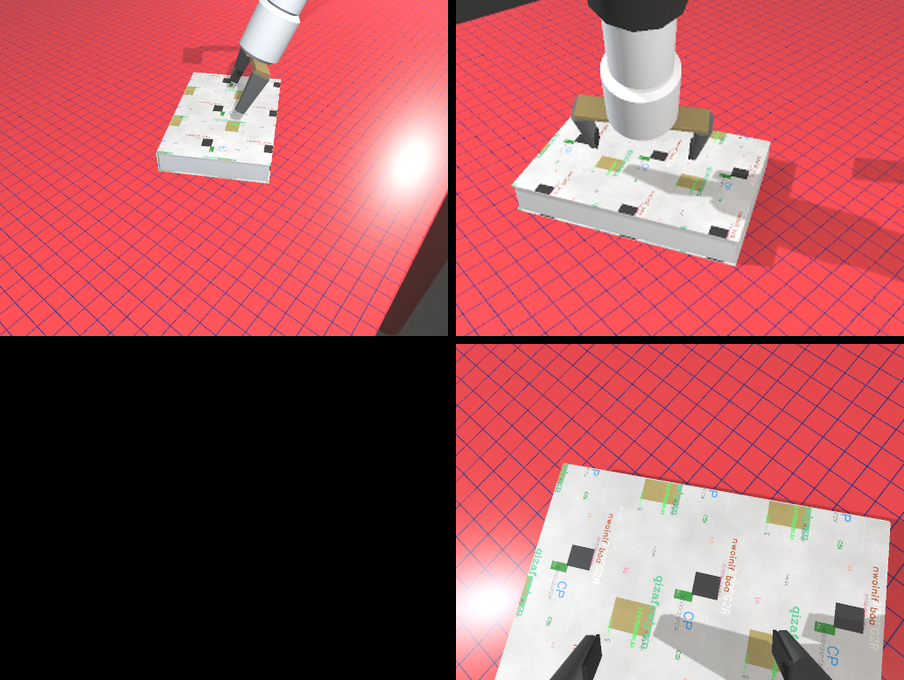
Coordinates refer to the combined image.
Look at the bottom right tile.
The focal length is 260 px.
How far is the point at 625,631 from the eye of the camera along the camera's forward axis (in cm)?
15.7

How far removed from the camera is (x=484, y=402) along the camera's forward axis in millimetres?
237

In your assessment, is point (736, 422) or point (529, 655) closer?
point (529, 655)

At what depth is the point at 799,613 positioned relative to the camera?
15.1 centimetres

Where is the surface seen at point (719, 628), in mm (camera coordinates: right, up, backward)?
(23, -67, -152)

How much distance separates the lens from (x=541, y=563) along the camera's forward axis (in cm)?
17.0

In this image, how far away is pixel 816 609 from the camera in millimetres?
150

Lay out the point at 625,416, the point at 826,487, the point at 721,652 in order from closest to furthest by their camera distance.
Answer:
1. the point at 721,652
2. the point at 826,487
3. the point at 625,416

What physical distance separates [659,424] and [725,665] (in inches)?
7.03

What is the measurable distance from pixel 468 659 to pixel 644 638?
14.1cm

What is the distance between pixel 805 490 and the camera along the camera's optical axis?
19.6cm

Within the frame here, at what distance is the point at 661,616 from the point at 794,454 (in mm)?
152

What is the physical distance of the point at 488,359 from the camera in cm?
24.7

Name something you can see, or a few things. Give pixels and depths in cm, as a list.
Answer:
- book (697, 583): 15.9 cm

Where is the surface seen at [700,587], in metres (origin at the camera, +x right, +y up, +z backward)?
(0.012, -0.045, -0.158)

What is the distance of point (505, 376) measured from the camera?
24.1 centimetres

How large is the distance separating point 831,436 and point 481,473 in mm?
285

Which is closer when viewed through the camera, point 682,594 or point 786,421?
point 682,594
